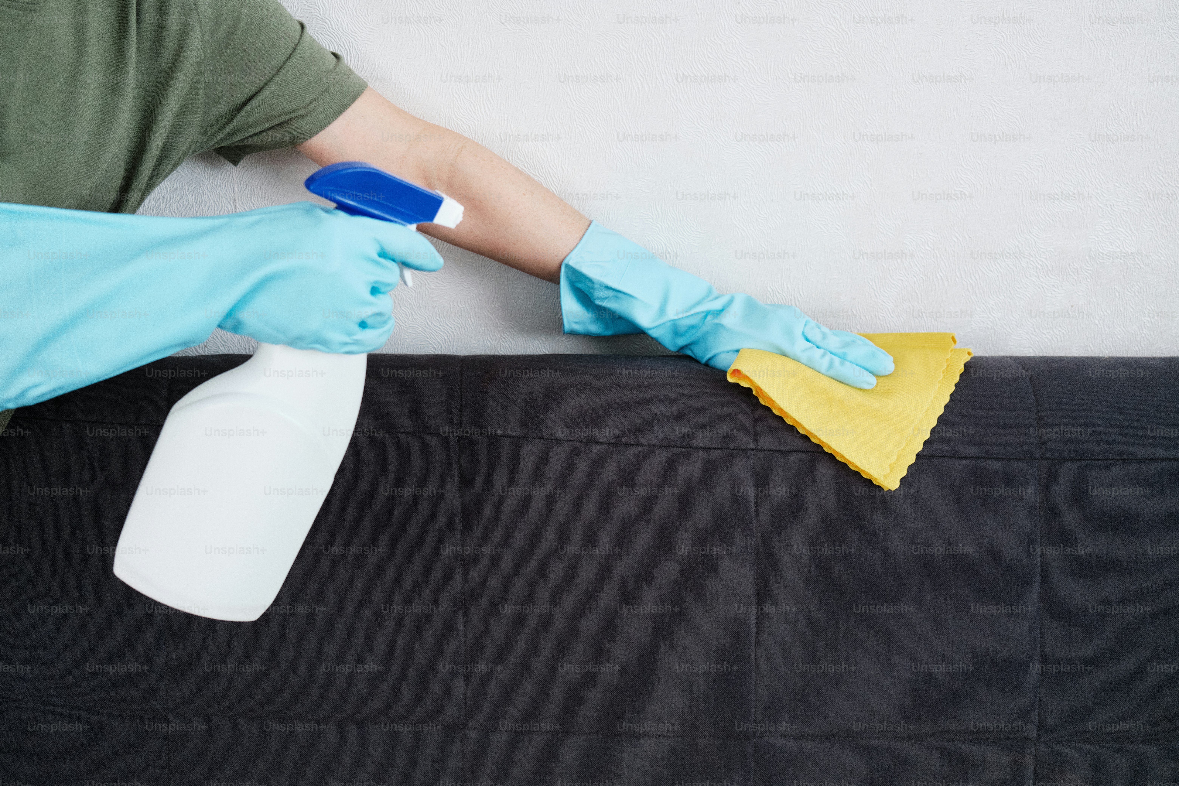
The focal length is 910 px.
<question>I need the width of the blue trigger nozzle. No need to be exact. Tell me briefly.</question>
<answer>Looks like 28 mm.</answer>
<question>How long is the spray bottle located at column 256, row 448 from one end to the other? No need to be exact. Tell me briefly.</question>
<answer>close to 276 mm</answer>
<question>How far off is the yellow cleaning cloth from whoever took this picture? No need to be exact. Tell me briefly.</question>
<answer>657 mm from the camera.</answer>
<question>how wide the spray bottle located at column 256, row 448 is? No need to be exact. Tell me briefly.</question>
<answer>Roughly 100 mm.</answer>
